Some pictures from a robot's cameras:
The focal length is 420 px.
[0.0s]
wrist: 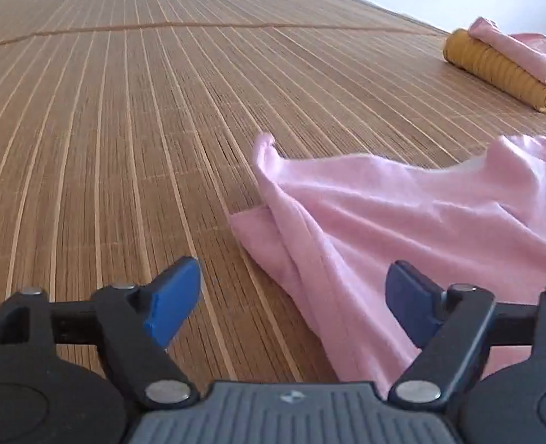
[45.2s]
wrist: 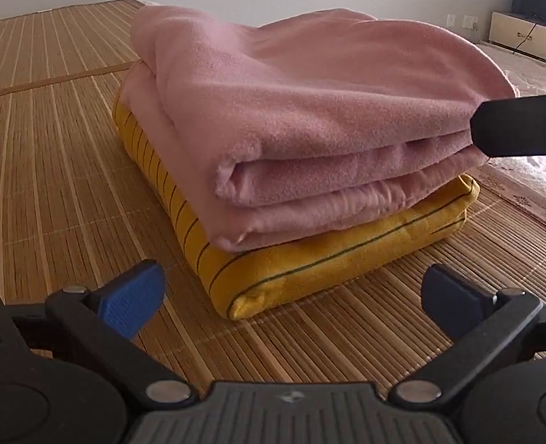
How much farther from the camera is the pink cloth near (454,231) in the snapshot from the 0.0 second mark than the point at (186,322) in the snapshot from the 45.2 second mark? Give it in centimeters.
3.6
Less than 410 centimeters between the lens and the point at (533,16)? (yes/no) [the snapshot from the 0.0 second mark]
Yes
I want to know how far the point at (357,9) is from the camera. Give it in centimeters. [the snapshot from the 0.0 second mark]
109.1
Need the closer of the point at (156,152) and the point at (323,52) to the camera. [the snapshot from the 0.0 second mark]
point at (156,152)
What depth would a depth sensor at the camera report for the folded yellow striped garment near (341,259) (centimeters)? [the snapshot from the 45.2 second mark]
20.3
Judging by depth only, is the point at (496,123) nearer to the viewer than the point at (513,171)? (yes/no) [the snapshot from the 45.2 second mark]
Yes
